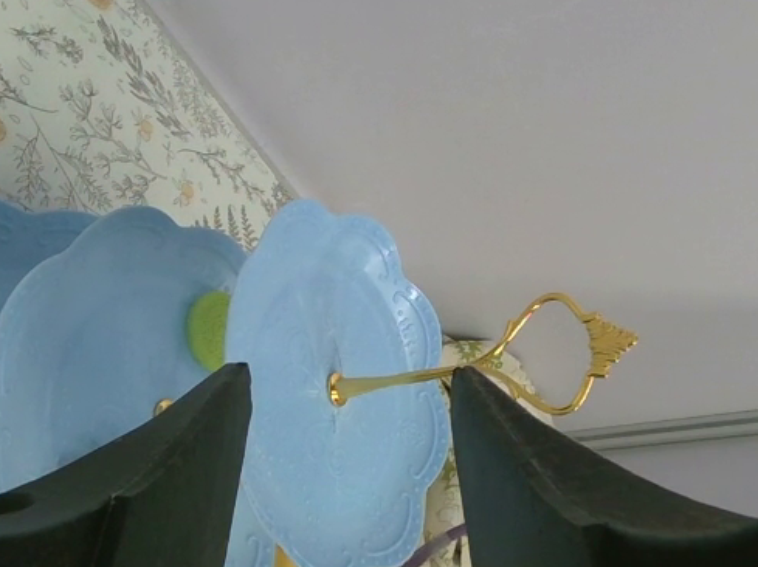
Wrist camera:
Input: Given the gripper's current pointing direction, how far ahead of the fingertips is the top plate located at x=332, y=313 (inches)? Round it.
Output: 4 inches
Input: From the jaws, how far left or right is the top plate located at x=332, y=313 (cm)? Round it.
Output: left 1 centimetre
